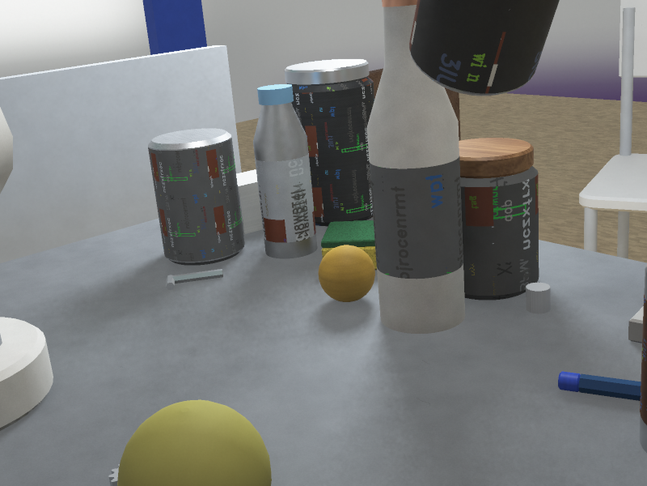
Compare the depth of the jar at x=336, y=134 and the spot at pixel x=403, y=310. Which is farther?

The jar at x=336, y=134.

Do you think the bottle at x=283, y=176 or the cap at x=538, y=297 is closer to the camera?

The cap.

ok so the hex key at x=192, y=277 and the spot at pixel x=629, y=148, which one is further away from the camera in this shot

The spot at pixel x=629, y=148.

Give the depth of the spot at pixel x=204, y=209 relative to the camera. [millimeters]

727mm.

